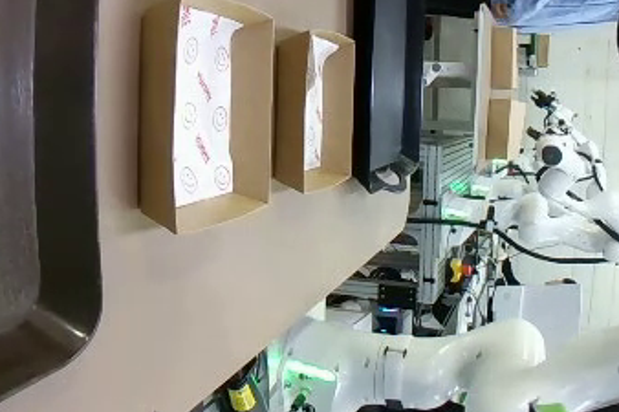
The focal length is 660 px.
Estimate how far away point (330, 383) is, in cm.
101.0
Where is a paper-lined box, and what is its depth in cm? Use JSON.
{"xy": [308, 66], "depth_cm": 57.3}
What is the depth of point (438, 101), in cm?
299.1
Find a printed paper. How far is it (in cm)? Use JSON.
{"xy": [202, 165], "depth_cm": 45.6}
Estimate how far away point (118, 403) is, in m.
0.379
